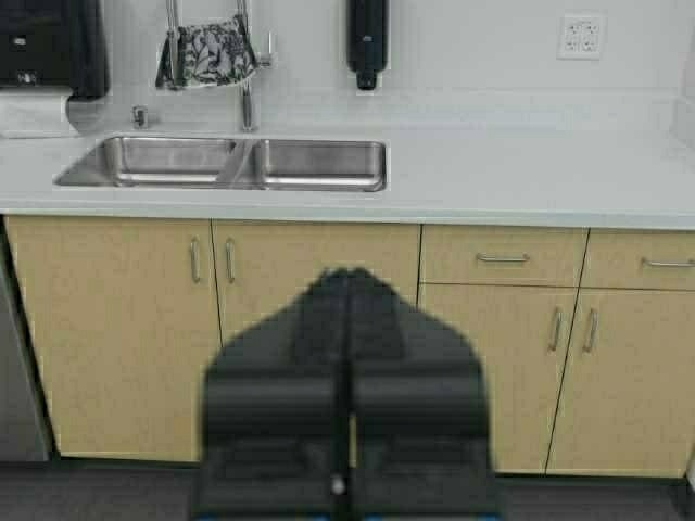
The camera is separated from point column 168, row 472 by 1.74m.
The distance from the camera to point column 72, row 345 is 1.54m.
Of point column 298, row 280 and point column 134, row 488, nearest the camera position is point column 298, row 280.
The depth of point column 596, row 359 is 1.50m.
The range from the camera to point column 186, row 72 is 1.57m.
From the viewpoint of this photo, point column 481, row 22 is 1.73m away.
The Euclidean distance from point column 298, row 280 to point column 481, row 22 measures 0.81m.
